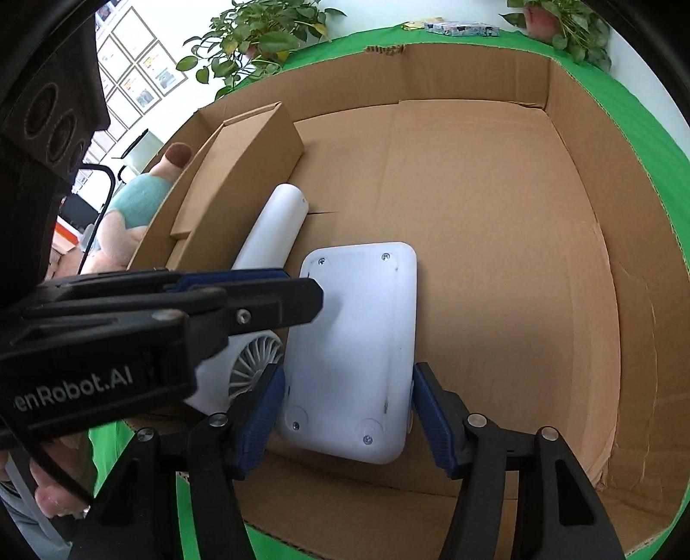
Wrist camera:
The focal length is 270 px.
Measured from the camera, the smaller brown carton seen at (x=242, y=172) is 179 millimetres away.
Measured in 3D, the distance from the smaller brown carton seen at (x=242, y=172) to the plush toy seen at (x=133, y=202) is 119 millimetres.
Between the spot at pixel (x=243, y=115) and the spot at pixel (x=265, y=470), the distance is 311 millimetres.
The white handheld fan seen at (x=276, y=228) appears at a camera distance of 176 millimetres.
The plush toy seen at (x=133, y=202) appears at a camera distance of 176 millimetres.
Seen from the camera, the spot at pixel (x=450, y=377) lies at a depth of 130 millimetres.
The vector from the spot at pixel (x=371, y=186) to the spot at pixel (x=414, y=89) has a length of 162 millimetres.
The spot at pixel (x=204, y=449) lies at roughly 61 millimetres from the camera.
